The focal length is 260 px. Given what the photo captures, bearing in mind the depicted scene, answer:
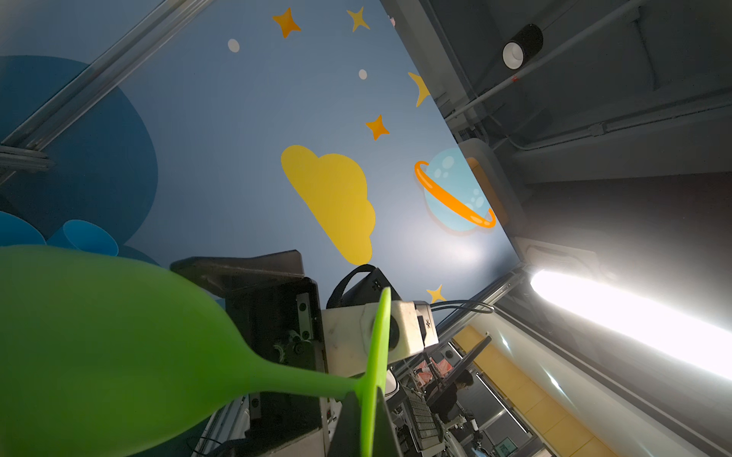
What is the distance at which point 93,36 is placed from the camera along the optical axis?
1.641 ft

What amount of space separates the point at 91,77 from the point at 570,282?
3.739ft

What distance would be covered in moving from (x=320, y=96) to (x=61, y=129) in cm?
57.4

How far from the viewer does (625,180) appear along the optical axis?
2.16m

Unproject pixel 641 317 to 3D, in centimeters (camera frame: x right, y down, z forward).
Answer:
(51.3, 10.6, 47.0)

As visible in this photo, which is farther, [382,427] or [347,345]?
[347,345]

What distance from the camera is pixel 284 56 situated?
1.995ft

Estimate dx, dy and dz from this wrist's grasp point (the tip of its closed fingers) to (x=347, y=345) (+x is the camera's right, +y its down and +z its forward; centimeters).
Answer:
(-0.9, 1.6, 10.7)

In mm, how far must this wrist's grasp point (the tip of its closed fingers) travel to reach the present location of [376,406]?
15

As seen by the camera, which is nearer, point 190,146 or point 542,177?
point 190,146

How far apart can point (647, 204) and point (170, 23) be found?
2918 mm

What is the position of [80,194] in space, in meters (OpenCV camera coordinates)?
(-0.663, -0.136, 0.610)

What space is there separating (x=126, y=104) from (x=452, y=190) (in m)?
0.83

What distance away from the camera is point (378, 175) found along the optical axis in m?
0.70

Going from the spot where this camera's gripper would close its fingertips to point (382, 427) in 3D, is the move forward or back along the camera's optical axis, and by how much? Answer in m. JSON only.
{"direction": "back", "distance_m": 0.021}

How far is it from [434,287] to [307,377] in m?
0.75

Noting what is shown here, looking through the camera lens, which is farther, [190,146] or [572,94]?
[572,94]

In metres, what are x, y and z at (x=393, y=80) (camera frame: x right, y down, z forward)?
(0.083, -0.413, 0.654)

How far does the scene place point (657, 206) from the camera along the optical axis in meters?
1.88

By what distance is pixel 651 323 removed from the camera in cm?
45.4

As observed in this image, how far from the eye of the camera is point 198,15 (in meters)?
0.57

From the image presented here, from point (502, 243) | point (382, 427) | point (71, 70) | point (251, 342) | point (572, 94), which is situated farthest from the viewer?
point (572, 94)

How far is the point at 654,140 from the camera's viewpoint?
1.52 metres

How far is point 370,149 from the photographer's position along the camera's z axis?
683mm

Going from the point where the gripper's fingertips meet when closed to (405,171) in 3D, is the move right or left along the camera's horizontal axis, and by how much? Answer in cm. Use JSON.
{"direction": "right", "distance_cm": 12.6}

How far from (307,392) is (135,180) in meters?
0.77

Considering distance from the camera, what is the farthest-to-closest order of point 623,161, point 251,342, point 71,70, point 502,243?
point 623,161
point 502,243
point 71,70
point 251,342
